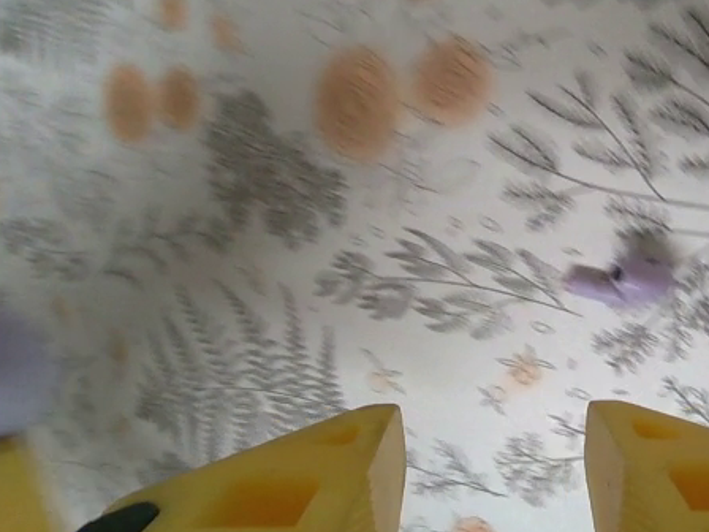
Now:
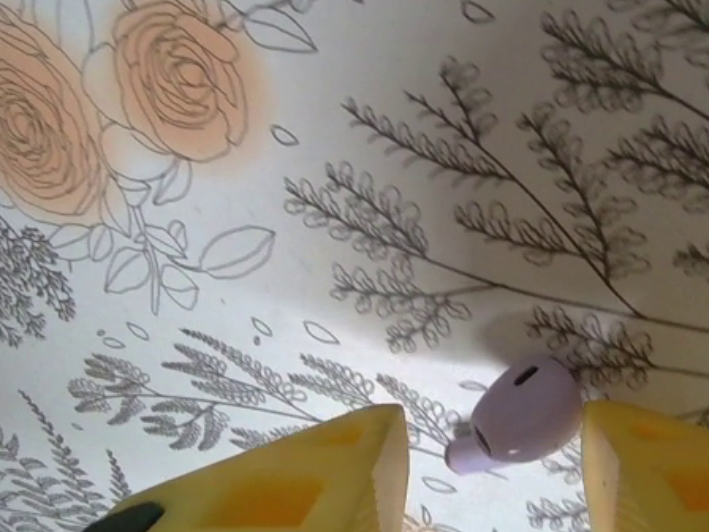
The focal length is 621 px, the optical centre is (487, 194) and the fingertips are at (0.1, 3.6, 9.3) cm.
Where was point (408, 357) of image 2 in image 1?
[537, 235]
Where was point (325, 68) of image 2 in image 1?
[523, 76]
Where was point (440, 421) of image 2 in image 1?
[549, 278]
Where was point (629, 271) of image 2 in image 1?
[658, 174]
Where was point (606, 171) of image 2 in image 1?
[649, 122]
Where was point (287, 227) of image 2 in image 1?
[484, 159]
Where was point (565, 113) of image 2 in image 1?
[632, 94]
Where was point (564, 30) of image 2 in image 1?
[634, 56]
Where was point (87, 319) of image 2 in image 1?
[348, 226]
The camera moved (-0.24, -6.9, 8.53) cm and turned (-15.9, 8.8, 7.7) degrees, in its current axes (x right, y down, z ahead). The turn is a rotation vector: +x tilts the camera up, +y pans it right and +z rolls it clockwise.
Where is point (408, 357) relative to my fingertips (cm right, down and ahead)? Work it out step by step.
Match in image 1: (537, 235)
Lens distortion: small
With the camera's turn undone = (537, 235) rotated by (15.9, -8.8, -7.7) degrees = (434, 60)
Parallax in y = 60 - 357 = -297 px
Pixels from centre = 60 - 194 = -134 px
Depth = (focal length * move down - pixels from centre * move ahead) / parallax = (621 * (-6.9) - (-134) * 8.53) / (-297) = (-4284.9 - (-1143.02)) / (-297) = -3141.88 / (-297) = 10.6 cm
Right of the camera = (x - centre x) * depth / focal length = (408 - 487) * 10.6 / 621 = -1.3 cm
Down from the camera = (y - centre y) * depth / focal length = (357 - 194) * 10.6 / 621 = 2.8 cm
From the fingertips = (right, down, depth) - fingertips = (-1.3, 2.8, 10.6) - (0.1, 3.6, 9.3) = (-1.4, -0.8, 1.3) cm
Between the fingers? maybe
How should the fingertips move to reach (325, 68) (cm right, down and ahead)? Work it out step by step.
Match in image 1: (523, 76)
Lens distortion: small
With the camera's turn undone = (523, 76) rotated by (15.9, -8.8, -7.7) degrees = (395, -116)
Parallax in y = -116 - 68 = -184 px
Pixels from centre = -116 - 194 = -310 px
Depth = (focal length * move down - pixels from centre * move ahead) / parallax = (621 * (-6.9) - (-310) * 8.53) / (-184) = (-4284.9 - (-2644.3)) / (-184) = -1640.6 / (-184) = 8.9 cm
Right of the camera = (x - centre x) * depth / focal length = (325 - 487) * 8.9 / 621 = -2.3 cm
Down from the camera = (y - centre y) * depth / focal length = (68 - 194) * 8.9 / 621 = -1.8 cm
From the fingertips = (right, down, depth) - fingertips = (-2.3, -1.8, 8.9) - (0.1, 3.6, 9.3) = (-2.4, -5.4, -0.4) cm
Between the fingers? no
